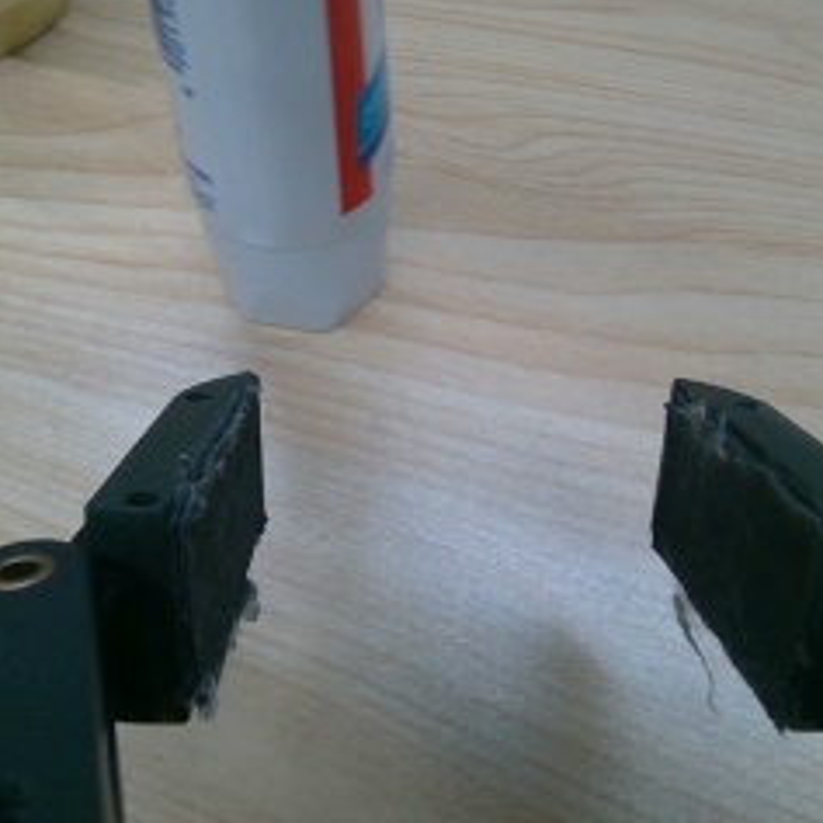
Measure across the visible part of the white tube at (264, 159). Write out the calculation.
Real size ≈ 3.5 cm
Endpoints: (182, 159), (390, 159)
Size in pixels = 390 - 182 = 208 px
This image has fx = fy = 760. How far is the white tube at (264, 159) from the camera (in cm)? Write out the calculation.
Depth = focal length * real size / size in pixels = 760 * 3.5 / 208 = 12.8 cm
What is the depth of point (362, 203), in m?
0.134
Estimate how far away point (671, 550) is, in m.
0.103
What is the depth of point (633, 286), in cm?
16.8
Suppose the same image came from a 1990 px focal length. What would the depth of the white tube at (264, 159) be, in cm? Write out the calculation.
Depth = focal length * real size / size in pixels = 1990 * 3.5 / 208 = 33.5 cm
